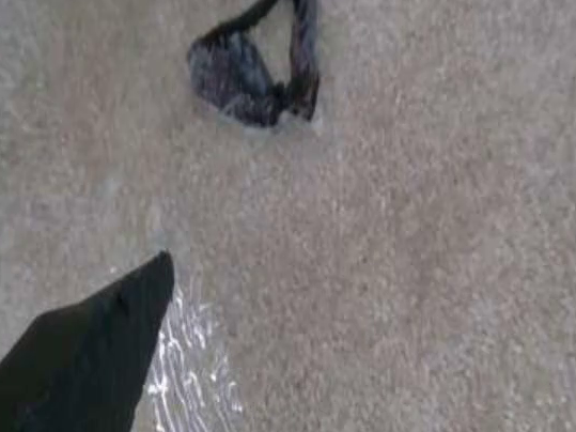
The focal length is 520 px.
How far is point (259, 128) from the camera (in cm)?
22.9
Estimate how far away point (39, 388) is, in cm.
7.8
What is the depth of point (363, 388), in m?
0.234
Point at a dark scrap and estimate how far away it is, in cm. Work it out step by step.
Pixel: (232, 79)
Edges: (191, 45), (316, 41)
Apparent size = √((316 - 191)² + (45 - 41)²) = 125 px
Actual size ≈ 5.4 cm
Depth = focal length · actual size / apparent size = 520 · 5.4 / 125 = 22.5 cm
